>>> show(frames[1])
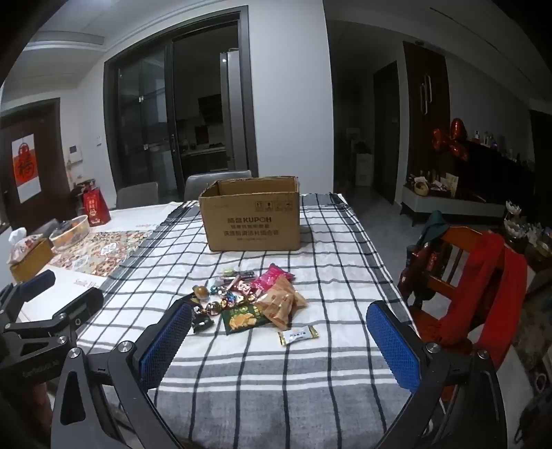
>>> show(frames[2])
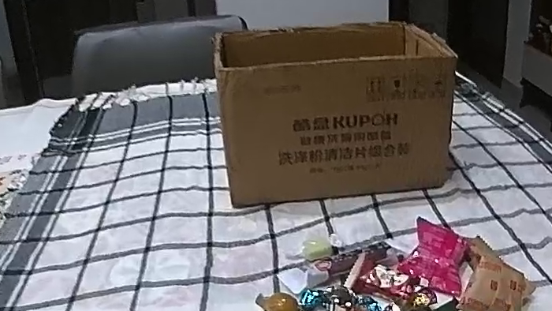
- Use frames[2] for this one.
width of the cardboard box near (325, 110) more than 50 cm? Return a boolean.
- False
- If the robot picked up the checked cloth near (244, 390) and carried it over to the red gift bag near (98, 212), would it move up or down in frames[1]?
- Up.
